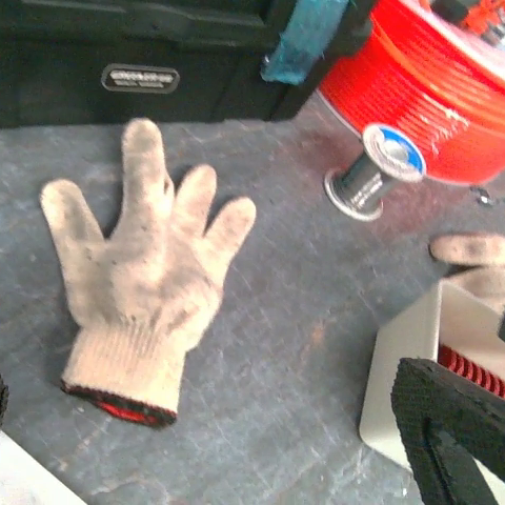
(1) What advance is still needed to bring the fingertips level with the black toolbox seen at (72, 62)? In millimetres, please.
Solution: 247 millimeters or so.
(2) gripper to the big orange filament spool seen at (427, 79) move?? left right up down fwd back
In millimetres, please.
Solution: The big orange filament spool seen at (427, 79) is 214 millimeters to the right, 57 millimeters up and 358 millimeters forward.
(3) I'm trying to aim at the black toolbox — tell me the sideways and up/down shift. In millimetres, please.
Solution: Go 95 millimeters to the left and 71 millimeters up.
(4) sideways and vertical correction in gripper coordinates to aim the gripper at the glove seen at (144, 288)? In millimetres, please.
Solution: To center the glove seen at (144, 288) on the tool axis, the gripper moves 37 millimeters to the left and 55 millimeters down.
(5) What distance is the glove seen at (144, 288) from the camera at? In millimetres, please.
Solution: Approximately 252 millimeters.
